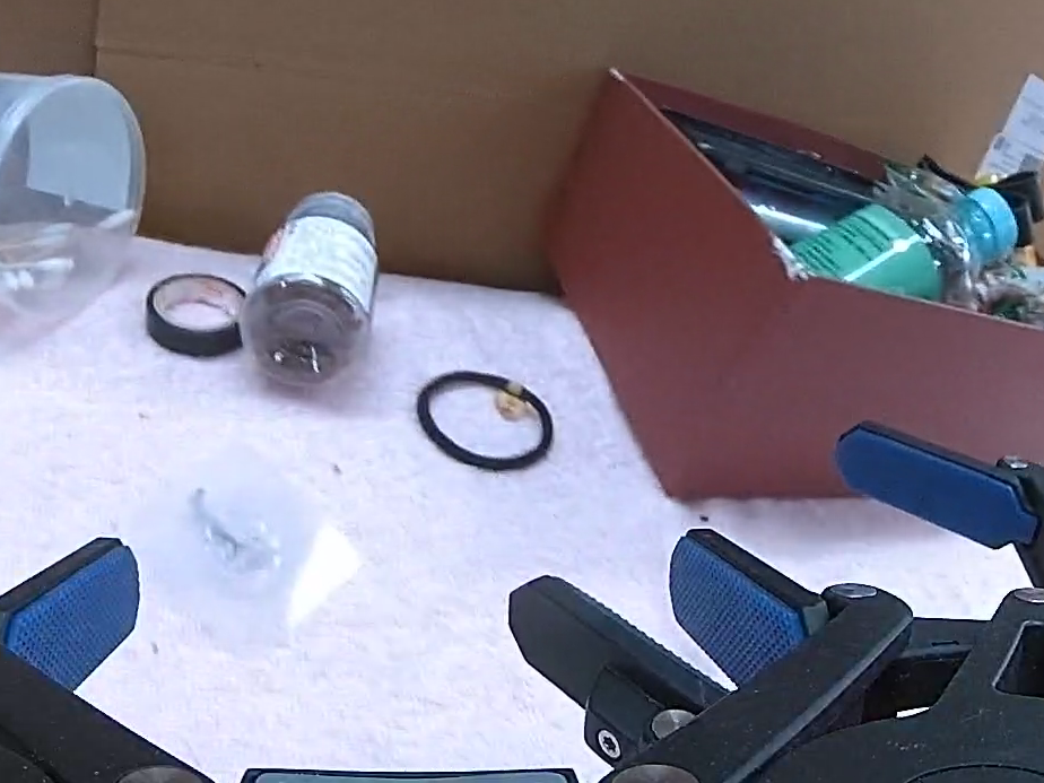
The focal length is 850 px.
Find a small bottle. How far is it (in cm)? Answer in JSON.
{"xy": [307, 315], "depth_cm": 28.7}
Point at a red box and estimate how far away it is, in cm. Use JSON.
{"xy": [741, 366], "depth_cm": 27.3}
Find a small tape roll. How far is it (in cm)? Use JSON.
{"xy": [189, 290], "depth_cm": 33.1}
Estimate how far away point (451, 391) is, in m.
0.33
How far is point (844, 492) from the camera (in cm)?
33.0
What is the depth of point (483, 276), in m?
0.45
